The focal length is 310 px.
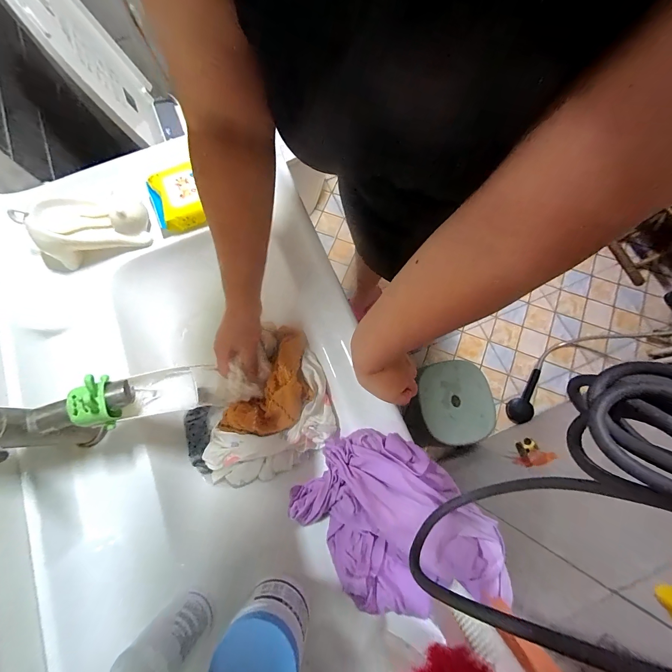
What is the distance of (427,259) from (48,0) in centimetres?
100.6

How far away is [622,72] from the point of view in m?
0.129

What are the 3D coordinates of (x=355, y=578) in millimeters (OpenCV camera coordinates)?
(23, 291, 377)

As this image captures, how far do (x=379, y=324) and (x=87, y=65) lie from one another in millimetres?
940

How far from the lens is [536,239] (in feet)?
0.647

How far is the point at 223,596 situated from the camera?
394 millimetres

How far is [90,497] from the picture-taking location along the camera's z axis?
419 mm

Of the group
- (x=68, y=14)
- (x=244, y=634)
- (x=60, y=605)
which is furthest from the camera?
(x=68, y=14)

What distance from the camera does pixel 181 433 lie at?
1.722 ft

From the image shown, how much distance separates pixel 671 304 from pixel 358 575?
1.551 m

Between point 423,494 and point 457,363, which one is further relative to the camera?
point 457,363

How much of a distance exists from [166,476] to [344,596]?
0.306m

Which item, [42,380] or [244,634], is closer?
[244,634]

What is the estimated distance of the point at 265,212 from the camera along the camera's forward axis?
0.398 metres

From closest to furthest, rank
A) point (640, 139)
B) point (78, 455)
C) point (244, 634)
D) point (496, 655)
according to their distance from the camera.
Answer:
1. point (640, 139)
2. point (496, 655)
3. point (244, 634)
4. point (78, 455)

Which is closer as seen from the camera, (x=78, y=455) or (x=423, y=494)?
(x=423, y=494)

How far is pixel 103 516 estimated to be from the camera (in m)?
0.416

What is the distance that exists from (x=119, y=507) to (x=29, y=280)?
0.372 meters

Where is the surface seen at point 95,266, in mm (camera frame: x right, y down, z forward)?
(-396, -114, 518)

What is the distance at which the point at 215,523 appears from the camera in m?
0.471

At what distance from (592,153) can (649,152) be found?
0.021 m

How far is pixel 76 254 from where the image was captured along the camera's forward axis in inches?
19.79

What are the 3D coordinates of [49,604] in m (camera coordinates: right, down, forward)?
(-0.318, 0.297, 0.349)
